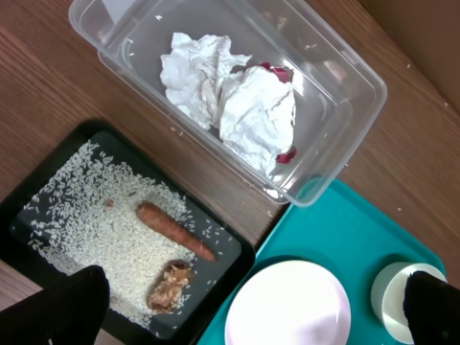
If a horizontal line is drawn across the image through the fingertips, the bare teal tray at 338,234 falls above it.
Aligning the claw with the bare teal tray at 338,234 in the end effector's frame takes 4.8 inches right and 8.6 inches down.
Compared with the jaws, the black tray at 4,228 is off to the left.
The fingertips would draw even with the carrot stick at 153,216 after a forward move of 9.9 inches.
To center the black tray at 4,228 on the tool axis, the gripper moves 11.8 inches left and 5.7 inches down.
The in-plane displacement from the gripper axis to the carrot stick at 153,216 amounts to 5.1 inches left and 5.7 inches down.
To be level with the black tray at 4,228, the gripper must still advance 8.9 inches.
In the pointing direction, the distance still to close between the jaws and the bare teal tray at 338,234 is 12.4 inches.
